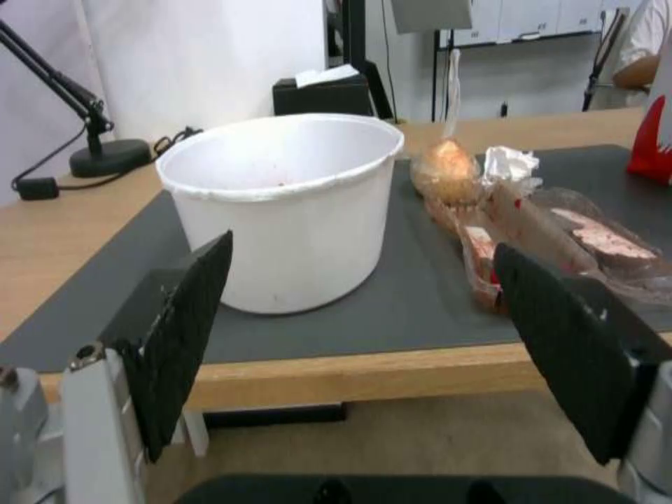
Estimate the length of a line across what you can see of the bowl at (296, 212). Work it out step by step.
Actual size ≈ 17.6 cm
Opposite edges: (181, 223), (388, 205)
Apparent size = sqrt((388 - 181)^2 + (223 - 205)^2) = 208 px
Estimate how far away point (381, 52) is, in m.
2.728
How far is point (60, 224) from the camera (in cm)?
46.8
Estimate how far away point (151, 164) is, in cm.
66.8
